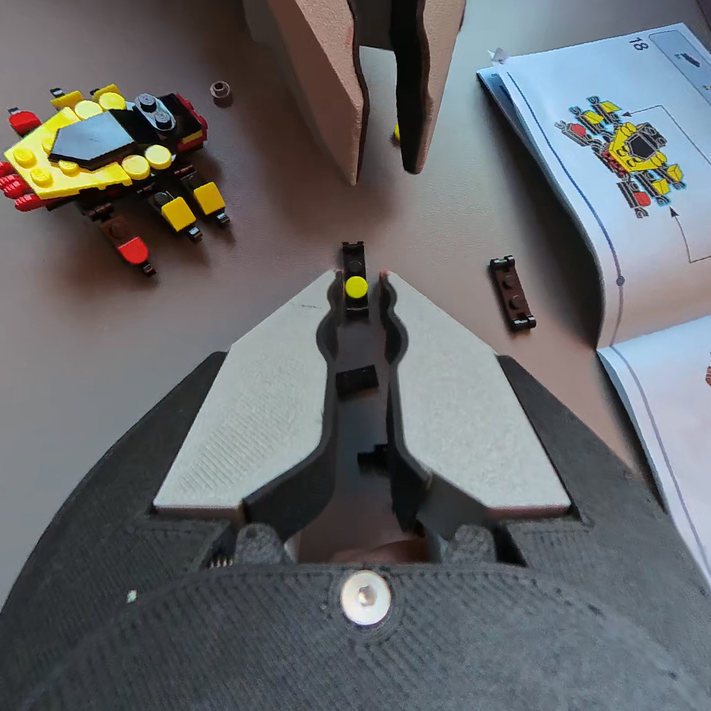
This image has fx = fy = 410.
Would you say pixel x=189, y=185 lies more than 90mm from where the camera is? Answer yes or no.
yes
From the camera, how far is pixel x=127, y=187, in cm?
14.1
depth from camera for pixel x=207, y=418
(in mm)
81
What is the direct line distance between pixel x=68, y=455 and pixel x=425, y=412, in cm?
12.7
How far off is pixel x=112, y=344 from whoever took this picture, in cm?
14.8
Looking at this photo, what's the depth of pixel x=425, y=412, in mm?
82
